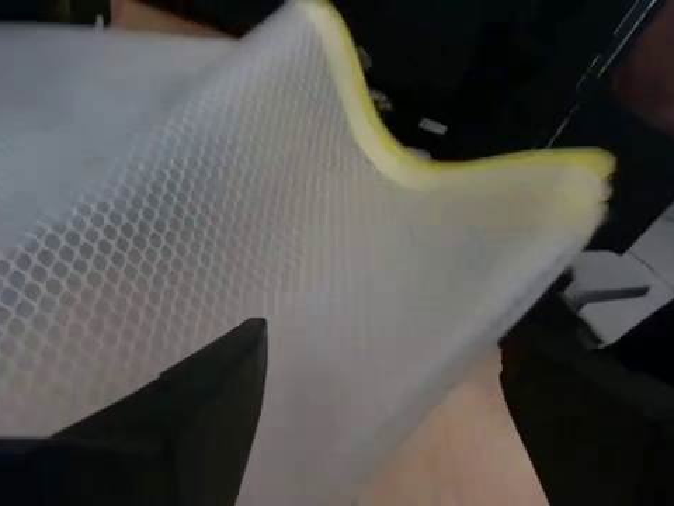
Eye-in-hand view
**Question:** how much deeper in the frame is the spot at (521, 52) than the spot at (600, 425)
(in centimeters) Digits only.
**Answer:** 56.9

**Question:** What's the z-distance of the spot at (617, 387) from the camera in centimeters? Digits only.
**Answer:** 6.8

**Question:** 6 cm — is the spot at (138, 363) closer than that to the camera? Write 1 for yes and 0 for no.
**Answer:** 0

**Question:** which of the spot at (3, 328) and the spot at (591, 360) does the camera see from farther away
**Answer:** spot at (3, 328)

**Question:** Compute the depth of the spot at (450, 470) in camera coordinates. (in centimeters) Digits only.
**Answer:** 17.7

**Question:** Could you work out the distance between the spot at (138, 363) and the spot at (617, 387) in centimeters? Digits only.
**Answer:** 13.1

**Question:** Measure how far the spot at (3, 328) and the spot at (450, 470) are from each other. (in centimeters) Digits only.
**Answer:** 16.3

